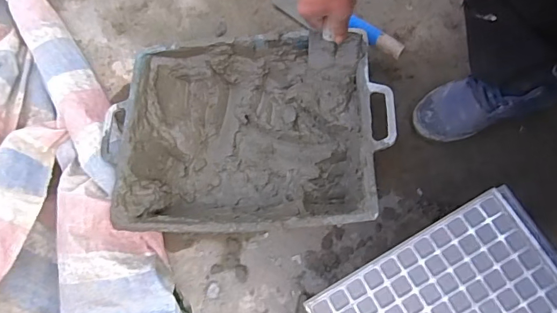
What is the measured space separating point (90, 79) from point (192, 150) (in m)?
0.265

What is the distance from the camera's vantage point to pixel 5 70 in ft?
2.766

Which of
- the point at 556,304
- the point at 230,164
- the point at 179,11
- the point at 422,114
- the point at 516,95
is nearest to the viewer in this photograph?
the point at 556,304

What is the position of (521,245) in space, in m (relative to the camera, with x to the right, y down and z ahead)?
(0.309, 0.113, 0.515)

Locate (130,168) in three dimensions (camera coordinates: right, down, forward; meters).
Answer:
(-0.239, 0.018, 0.702)

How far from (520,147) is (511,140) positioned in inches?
0.76

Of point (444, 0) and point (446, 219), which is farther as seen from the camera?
point (444, 0)

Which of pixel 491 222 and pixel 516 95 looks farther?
pixel 516 95

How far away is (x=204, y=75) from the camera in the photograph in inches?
30.75

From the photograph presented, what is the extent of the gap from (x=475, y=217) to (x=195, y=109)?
51.3 cm

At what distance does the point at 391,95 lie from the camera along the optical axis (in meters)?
0.646

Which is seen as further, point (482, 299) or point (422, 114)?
point (422, 114)

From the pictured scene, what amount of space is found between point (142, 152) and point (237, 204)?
18.3cm

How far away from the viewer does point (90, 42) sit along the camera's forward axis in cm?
91.5

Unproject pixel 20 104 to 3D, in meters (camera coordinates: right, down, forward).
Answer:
(-0.490, -0.101, 0.832)

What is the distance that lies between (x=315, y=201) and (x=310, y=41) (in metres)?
0.269

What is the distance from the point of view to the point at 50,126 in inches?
31.80

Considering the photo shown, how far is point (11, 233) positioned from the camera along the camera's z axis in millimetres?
660

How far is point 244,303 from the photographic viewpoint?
71.2 cm

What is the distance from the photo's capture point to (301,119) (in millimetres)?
739

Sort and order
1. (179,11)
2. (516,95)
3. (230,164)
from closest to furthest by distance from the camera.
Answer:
(516,95), (230,164), (179,11)

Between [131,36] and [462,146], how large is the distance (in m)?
0.703

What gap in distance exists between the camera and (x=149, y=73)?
0.769 m
